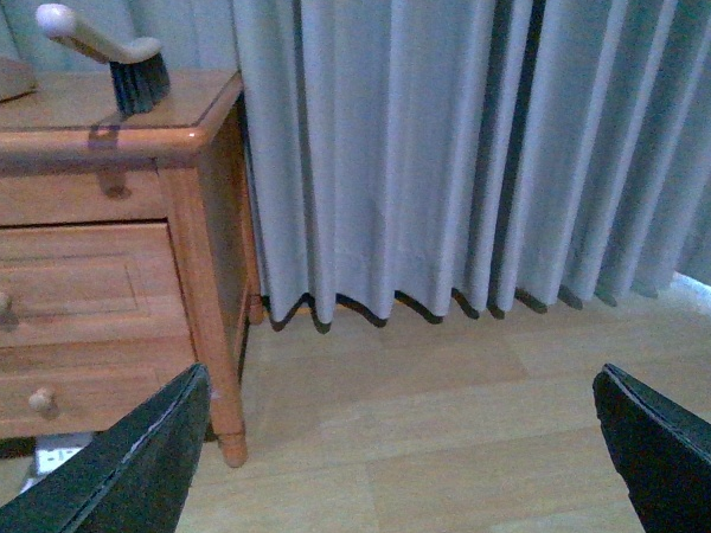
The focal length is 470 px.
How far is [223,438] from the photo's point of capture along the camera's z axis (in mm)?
675

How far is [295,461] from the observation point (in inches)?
29.56

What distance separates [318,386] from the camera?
0.90 m

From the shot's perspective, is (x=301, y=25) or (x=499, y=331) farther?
(x=499, y=331)

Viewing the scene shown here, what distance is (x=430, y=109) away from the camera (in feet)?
2.71

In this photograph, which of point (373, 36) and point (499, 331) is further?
point (499, 331)

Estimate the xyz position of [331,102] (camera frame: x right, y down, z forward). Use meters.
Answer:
(-0.039, -0.261, 0.755)

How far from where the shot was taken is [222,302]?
22.88 inches

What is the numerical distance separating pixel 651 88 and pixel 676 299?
573 mm

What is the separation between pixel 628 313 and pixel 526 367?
33.0 centimetres

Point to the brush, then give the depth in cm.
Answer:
(117,57), 49.0 cm

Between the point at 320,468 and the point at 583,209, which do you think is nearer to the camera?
the point at 320,468

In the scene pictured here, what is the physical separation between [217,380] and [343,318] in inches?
19.71

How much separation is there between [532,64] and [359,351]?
2.054 ft

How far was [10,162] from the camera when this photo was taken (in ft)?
1.52

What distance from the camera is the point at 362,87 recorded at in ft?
2.62

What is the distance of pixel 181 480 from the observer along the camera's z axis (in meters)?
0.09

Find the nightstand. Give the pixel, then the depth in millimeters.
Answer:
(100,140), 447 millimeters

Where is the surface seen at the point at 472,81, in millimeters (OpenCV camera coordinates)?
(188, -299, 760)
